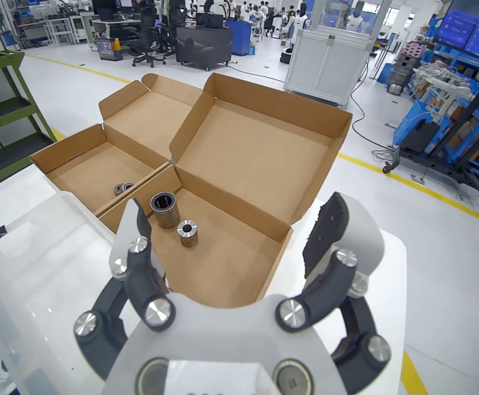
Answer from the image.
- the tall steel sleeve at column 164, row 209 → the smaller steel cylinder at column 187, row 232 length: 7 centimeters
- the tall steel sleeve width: 4 centimeters
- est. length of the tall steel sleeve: 8 centimeters
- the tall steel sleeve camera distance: 35 centimeters
